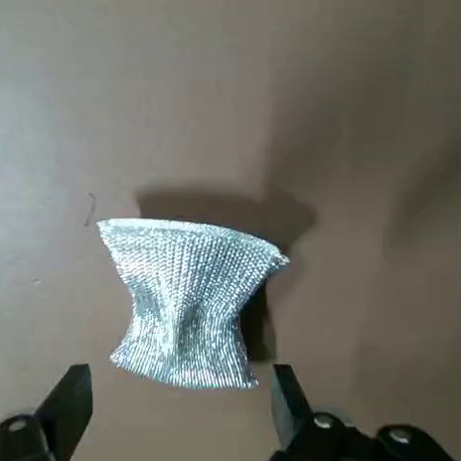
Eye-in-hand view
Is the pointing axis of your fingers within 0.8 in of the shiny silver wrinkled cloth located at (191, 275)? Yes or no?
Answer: no
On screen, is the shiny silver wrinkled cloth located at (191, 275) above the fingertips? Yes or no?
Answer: yes
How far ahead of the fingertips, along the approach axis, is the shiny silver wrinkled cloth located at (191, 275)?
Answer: ~1.5 in
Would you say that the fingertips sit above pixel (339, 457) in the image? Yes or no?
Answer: yes
